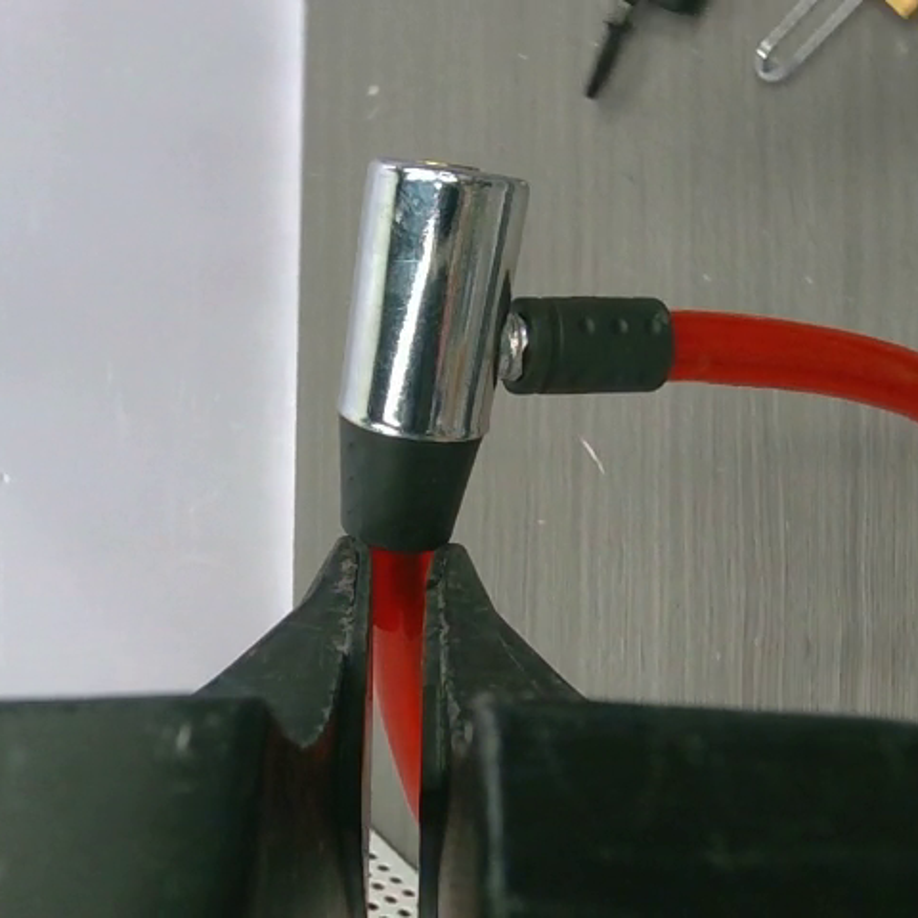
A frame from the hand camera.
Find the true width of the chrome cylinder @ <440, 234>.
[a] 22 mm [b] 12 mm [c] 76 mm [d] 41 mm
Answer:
a
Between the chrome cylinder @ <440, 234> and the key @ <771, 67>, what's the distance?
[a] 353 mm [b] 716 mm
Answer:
a
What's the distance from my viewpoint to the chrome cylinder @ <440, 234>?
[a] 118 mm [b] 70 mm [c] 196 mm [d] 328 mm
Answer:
a
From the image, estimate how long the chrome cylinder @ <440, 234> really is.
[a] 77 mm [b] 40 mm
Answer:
b
